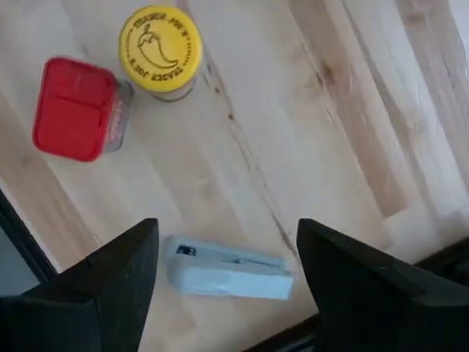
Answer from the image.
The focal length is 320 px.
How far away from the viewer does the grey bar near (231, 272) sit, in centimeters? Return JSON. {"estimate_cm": 28.2}
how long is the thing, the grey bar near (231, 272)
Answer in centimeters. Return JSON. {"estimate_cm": 12.2}
